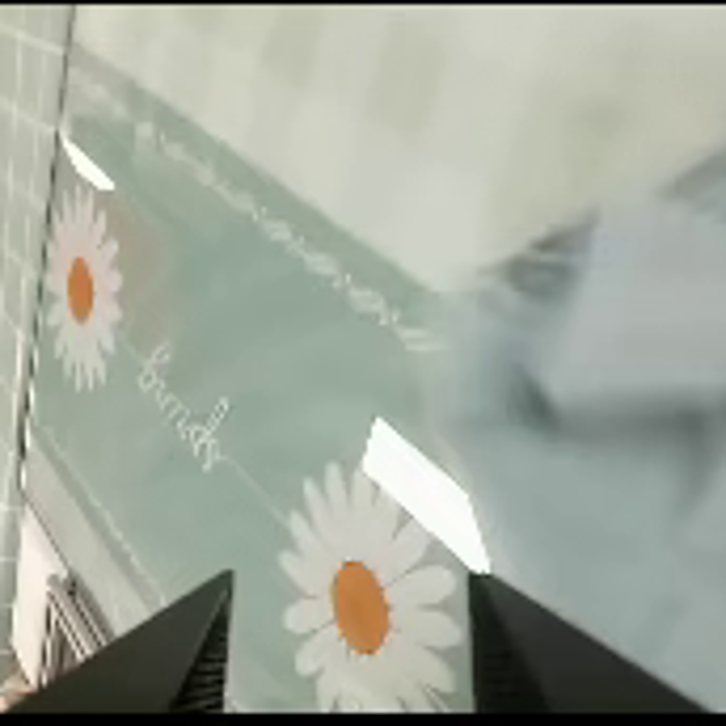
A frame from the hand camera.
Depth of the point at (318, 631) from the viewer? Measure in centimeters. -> 43.6 centimetres
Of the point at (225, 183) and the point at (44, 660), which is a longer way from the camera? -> the point at (44, 660)
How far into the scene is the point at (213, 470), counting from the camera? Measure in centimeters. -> 51.1 centimetres
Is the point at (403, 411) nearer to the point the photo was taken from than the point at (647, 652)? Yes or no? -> no
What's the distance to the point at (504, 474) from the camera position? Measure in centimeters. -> 33.3 centimetres
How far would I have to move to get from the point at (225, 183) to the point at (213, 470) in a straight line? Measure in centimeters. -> 15.0 centimetres
